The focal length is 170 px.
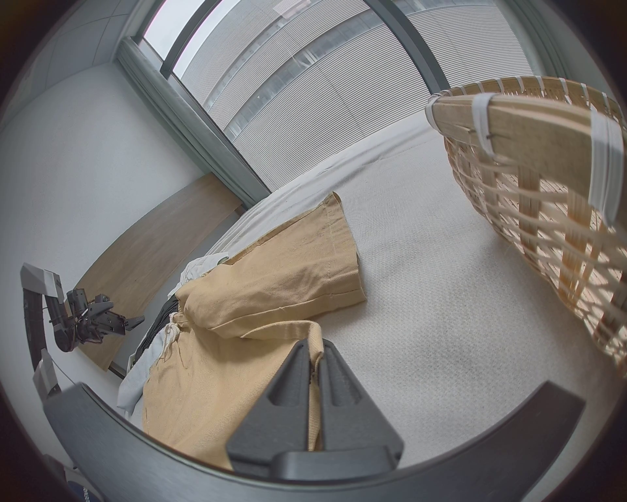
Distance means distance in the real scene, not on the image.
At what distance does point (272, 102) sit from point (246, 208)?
85.6 cm

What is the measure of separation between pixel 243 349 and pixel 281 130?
1266 millimetres

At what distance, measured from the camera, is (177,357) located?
21.4cm

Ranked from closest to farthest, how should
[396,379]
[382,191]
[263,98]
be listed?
[396,379] → [382,191] → [263,98]

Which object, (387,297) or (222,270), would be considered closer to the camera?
(387,297)

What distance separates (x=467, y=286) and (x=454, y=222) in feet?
0.19

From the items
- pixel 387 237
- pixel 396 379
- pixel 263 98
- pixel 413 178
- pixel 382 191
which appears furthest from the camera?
pixel 263 98

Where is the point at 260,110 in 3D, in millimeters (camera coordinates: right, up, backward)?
(-364, 973, -930)

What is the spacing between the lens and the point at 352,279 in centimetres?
10.1

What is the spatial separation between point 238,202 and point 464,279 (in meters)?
1.51

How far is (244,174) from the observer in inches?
46.32

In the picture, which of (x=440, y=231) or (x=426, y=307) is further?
(x=440, y=231)

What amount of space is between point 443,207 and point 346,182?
0.765 ft

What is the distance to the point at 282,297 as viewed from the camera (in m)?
0.11

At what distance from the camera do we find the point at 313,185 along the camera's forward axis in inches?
19.05

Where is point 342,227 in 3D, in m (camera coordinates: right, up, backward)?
(0.035, 0.030, -0.201)

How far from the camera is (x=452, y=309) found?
0.07 m

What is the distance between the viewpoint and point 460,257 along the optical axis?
0.274 ft

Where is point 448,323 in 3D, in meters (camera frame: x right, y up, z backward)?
(0.067, -0.035, -0.065)

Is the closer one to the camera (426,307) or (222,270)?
(426,307)

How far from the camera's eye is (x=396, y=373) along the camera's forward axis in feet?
0.22

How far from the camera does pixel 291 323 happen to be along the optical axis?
0.10m

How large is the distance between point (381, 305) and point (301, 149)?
1.20m
